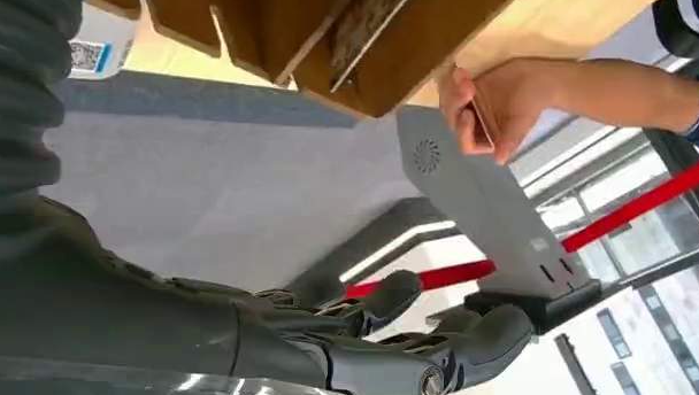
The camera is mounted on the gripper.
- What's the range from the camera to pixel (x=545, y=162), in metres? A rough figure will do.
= 3.2
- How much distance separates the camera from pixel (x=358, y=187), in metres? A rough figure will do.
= 2.8
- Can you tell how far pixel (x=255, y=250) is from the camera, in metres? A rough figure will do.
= 3.1
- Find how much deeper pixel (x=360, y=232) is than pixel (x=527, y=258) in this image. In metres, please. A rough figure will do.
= 2.4
